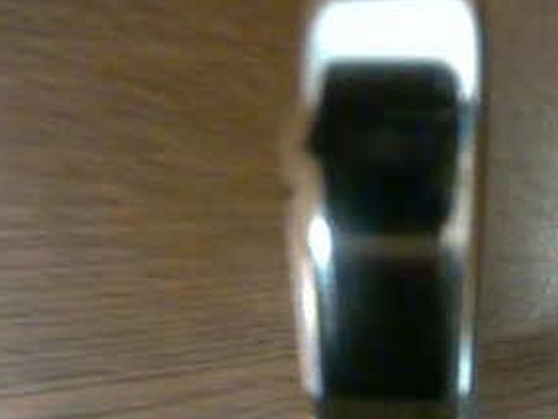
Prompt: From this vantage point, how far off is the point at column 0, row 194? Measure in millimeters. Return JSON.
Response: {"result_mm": 116}

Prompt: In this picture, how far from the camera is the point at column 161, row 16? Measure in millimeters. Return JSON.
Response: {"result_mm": 108}

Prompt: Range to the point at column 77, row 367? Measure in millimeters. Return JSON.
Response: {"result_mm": 130}

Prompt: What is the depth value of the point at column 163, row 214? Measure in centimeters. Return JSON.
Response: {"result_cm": 12.1}

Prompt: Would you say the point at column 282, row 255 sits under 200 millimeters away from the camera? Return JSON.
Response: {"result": true}

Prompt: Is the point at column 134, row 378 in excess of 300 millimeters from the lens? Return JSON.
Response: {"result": false}

